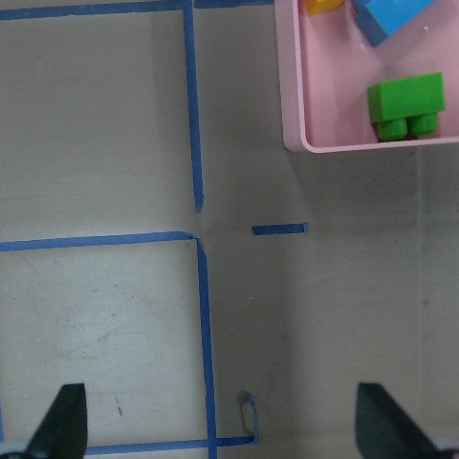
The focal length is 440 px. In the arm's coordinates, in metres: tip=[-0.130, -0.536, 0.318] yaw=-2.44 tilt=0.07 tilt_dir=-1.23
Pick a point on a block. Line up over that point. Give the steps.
Block: pixel (404, 105)
Going straight down, the gripper lands at: (197, 268)
Error right in the image ~ 0.208 m
Error up in the image ~ 0.163 m
Image right, in the arm's axes = (cos(yaw), sin(yaw)) = (cos(-2.44), sin(-2.44)) = (-0.764, -0.645)
Image up, in the arm's axes = (-sin(yaw), cos(yaw)) = (0.645, -0.764)
Move = error right * image right + error up * image up = 0.208 * (-0.764, -0.645) + 0.163 * (0.645, -0.764) = (-0.054, -0.259) m
Goal = tip + move = (-0.130, -0.536) + (-0.054, -0.259) = (-0.184, -0.795) m
Distance to move = sqrt((-0.054)**2 + (-0.259)**2) = 0.265 m
Lined up to begin with (within 0.02 m)? 0.265 >= 0.02, so no
